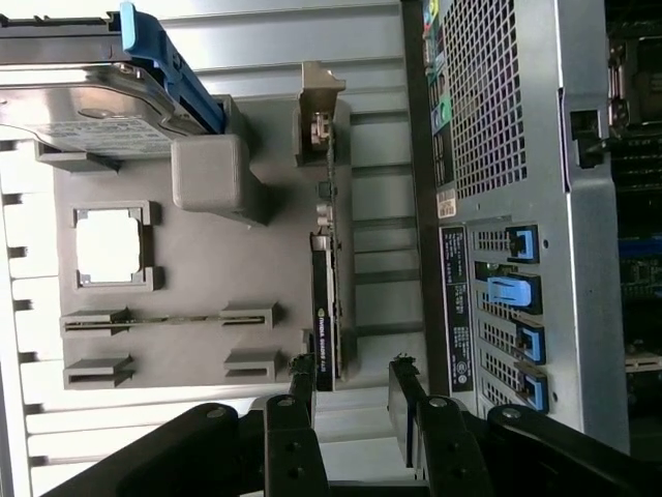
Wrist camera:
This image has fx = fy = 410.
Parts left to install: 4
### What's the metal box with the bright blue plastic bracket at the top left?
It's a hard drive in a blue caddy.

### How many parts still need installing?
4 parts

### What distance separates pixel (204,211) from the camera? (Unit: mm) A rough figure will do. Number only.
166

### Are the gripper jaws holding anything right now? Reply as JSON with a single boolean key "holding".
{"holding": false}

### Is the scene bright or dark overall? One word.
Bright

### Can you tell how far the gpu @ (324,305) is from the camera? (Unit: mm) A rough figure will do. Number only.
227

### What's the depth of the grey parts holder @ (197,270) in this frame? (Unit: mm) A rough figure will do. Number only.
298

